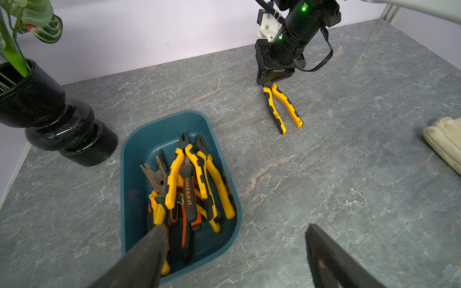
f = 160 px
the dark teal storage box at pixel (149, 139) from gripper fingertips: 0.297 m
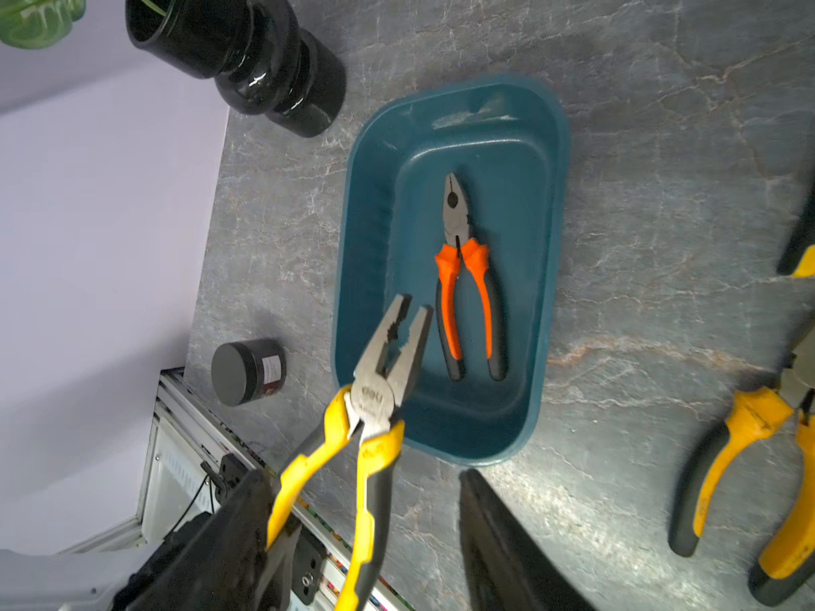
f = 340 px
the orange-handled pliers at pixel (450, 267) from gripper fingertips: 0.220 m
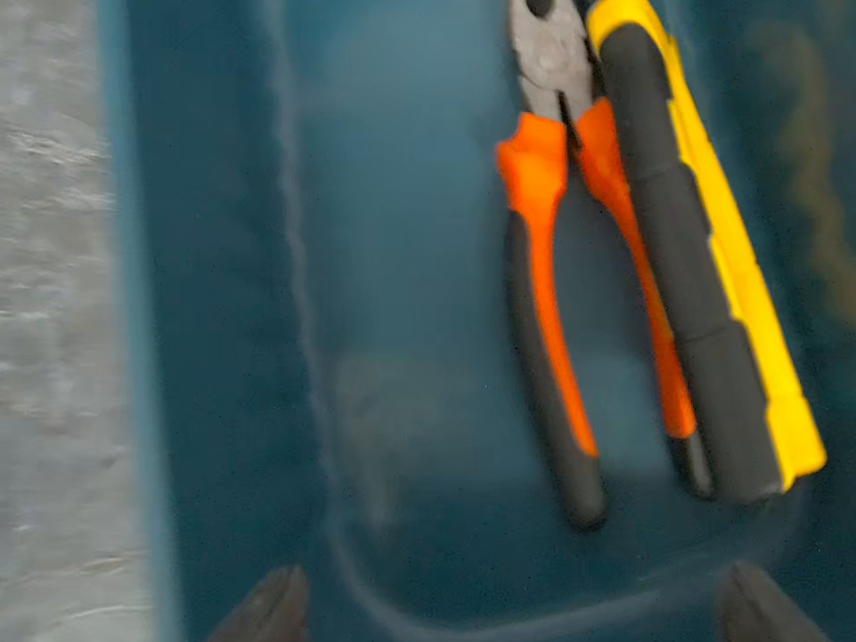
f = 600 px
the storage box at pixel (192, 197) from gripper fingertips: 0.110 m
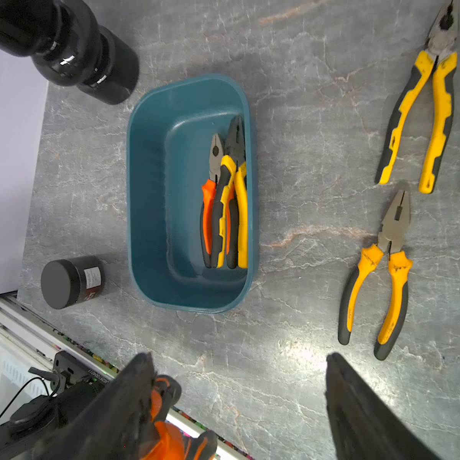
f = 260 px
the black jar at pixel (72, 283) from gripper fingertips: 0.370 m
